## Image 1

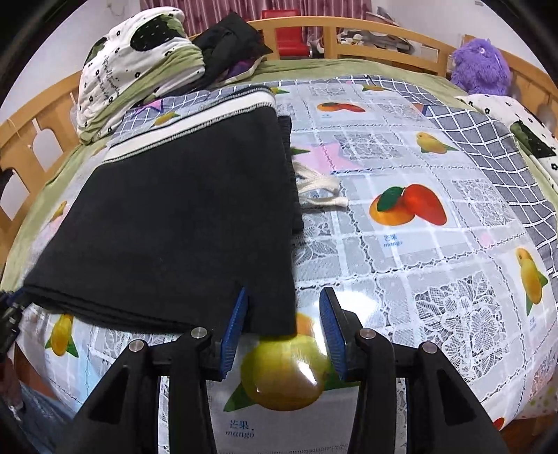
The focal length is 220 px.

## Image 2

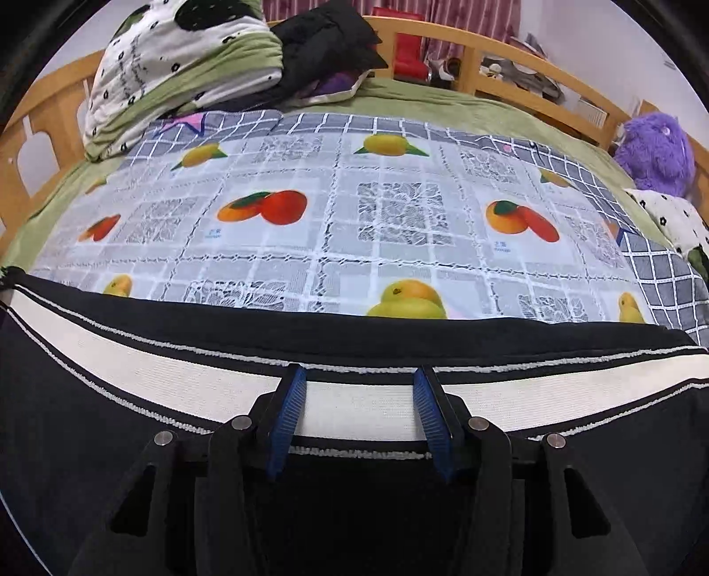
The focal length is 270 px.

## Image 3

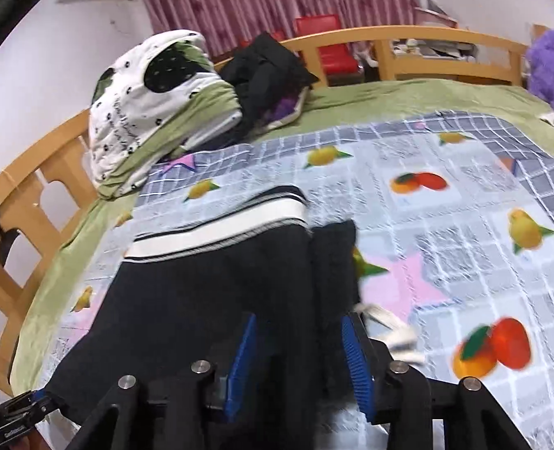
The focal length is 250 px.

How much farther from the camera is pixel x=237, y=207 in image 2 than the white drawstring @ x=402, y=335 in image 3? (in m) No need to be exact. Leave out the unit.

0.05

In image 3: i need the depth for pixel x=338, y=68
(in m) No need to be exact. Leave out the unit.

1.44

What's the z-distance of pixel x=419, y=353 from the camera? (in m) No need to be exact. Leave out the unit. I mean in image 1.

0.06

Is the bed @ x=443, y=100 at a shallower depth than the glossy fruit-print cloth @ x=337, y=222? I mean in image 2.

no

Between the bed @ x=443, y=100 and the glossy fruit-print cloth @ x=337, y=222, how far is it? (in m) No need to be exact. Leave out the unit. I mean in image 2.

0.62

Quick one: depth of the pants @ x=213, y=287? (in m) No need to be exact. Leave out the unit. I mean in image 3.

0.23

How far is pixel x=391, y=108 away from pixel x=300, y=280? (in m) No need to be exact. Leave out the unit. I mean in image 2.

0.49

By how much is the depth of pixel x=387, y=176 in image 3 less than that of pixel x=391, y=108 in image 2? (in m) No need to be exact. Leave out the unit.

0.12

